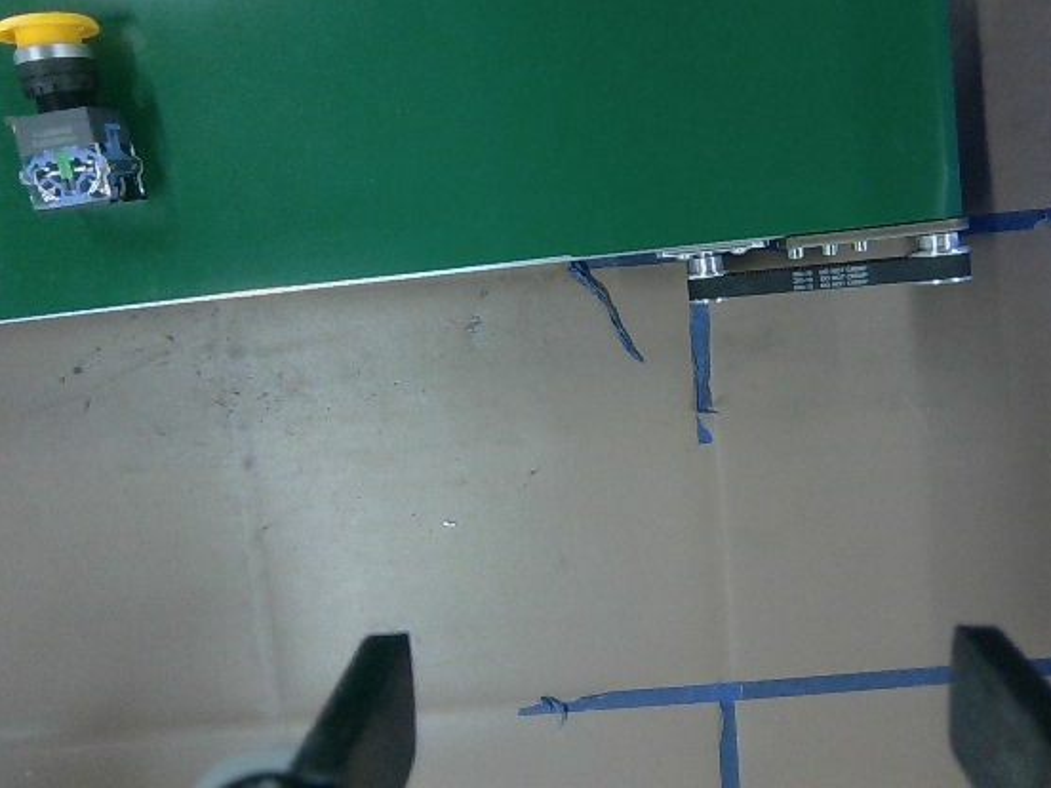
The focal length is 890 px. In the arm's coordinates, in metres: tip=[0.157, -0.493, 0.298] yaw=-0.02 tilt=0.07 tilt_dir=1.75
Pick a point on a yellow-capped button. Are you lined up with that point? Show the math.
Yellow-capped button: at (46, 27)
Spot straight below the gripper: (645, 418)
Error right in the image ≈ -0.245 m
Error up in the image ≈ 0.182 m
Image right, in the arm's axes = (cos(yaw), sin(yaw)) = (cos(-0.02), sin(-0.02)) = (1.000, -0.020)
Image up, in the arm's axes = (-sin(yaw), cos(yaw)) = (0.020, 1.000)
Move = error right × image right + error up × image up = -0.245 × (1.000, -0.020) + 0.182 × (0.020, 1.000) = (-0.241, 0.187) m
Target = tip + move = (0.157, -0.493) + (-0.241, 0.187) = (-0.084, -0.306) m
Distance to move = √((-0.241)² + 0.187²) = 0.305 m
Lined up (within 0.02 m)? 0.305 ≥ 0.02, so no
